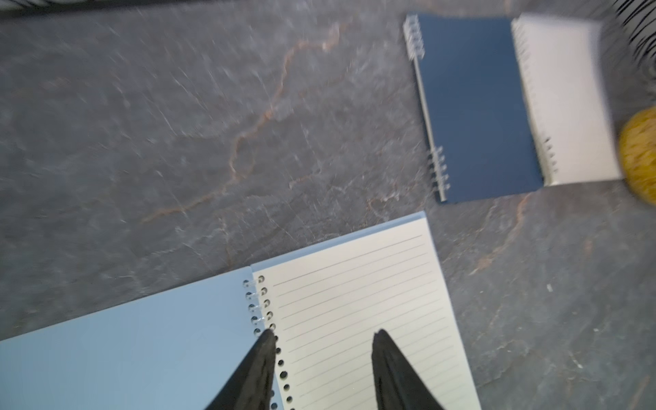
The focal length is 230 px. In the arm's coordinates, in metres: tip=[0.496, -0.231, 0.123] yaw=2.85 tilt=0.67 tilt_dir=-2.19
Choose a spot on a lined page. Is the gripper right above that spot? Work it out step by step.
Lined page: pixel (367, 285)
Spot straight below the gripper: (294, 289)
Offset right in the picture ≈ 0.070 m
Offset up in the picture ≈ 0.000 m
Picture right, in the arm's axes = (cos(yaw), sin(yaw)) = (cos(2.85), sin(2.85)) = (-0.958, 0.287)
Picture up, in the arm's axes = (-sin(yaw), cos(yaw)) = (-0.287, -0.958)
Move = offset right × picture right + offset up × picture up = 0.070 × (-0.958, 0.287) + 0.000 × (-0.287, -0.958) = (-0.067, 0.020) m
Goal = tip + move = (0.496, -0.231) + (-0.067, 0.020) = (0.429, -0.211) m
Length of the move = √((-0.067)² + 0.020²) = 0.070 m
Lined up (within 0.02 m)? 0.070 ≥ 0.02, so no
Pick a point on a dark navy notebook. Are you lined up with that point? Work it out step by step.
Dark navy notebook: pixel (461, 52)
Spot straight below the gripper: (294, 289)
Offset right in the picture ≈ 0.199 m
Offset up in the picture ≈ 0.255 m
Picture right, in the arm's axes = (cos(yaw), sin(yaw)) = (cos(2.85), sin(2.85)) = (-0.958, 0.287)
Picture up, in the arm's axes = (-sin(yaw), cos(yaw)) = (-0.287, -0.958)
Move = offset right × picture right + offset up × picture up = 0.199 × (-0.958, 0.287) + 0.255 × (-0.287, -0.958) = (-0.264, -0.187) m
Goal = tip + move = (0.496, -0.231) + (-0.264, -0.187) = (0.232, -0.418) m
Length of the move = √((-0.264)² + (-0.187)²) = 0.324 m
Lined up (within 0.02 m)? 0.324 ≥ 0.02, so no
